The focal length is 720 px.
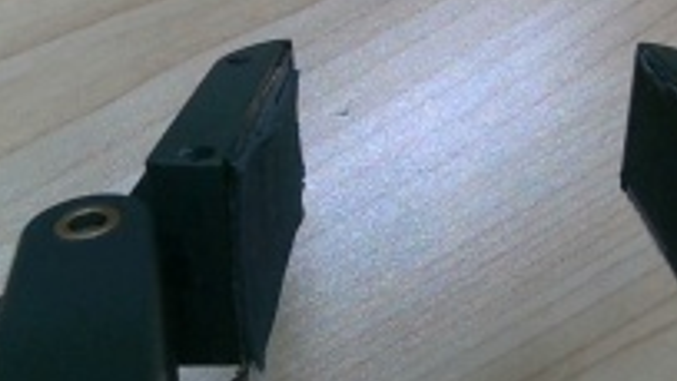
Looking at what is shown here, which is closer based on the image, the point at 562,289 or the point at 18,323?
the point at 18,323

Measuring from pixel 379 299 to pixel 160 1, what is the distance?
0.076 meters

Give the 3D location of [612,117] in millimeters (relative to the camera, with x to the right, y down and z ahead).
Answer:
(59, -15, 148)

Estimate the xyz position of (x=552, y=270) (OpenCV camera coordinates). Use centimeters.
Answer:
(4.1, 1.5, 13.6)

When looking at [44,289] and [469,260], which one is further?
[469,260]

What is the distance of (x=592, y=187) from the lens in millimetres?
143

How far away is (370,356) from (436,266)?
0.020 metres

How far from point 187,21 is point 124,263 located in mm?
88

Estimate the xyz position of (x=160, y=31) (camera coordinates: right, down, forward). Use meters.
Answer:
(-0.036, -0.033, 0.149)

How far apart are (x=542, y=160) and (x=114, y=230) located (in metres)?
0.093

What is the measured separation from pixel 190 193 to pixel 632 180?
6.5 cm

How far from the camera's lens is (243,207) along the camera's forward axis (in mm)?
82

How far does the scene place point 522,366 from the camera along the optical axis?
0.130 m

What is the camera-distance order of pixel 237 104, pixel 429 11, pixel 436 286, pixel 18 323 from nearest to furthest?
pixel 18 323 < pixel 237 104 < pixel 436 286 < pixel 429 11

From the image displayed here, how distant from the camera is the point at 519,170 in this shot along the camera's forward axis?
0.143 meters

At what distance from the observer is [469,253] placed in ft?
0.448

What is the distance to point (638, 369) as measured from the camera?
0.429 feet

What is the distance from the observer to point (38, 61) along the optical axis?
14.5 centimetres

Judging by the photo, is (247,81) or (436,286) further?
(436,286)

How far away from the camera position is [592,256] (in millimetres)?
138

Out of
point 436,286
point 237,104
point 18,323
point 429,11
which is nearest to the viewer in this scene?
point 18,323

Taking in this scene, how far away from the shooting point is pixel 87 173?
0.137m

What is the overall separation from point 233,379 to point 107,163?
4.6 centimetres
